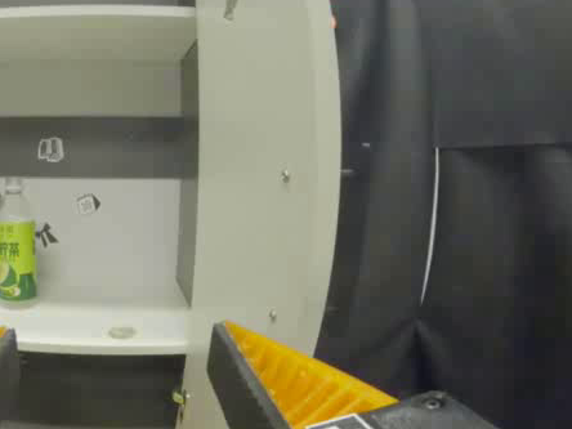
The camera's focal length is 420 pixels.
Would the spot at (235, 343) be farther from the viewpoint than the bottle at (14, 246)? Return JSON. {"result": false}
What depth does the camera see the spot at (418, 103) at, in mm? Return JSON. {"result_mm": 1187}
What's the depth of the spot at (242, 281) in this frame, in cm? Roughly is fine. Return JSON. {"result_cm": 33}
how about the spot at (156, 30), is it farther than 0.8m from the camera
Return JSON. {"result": false}
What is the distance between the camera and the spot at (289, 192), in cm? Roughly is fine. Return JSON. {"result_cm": 25}
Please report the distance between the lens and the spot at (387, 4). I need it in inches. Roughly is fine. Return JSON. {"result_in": 45}
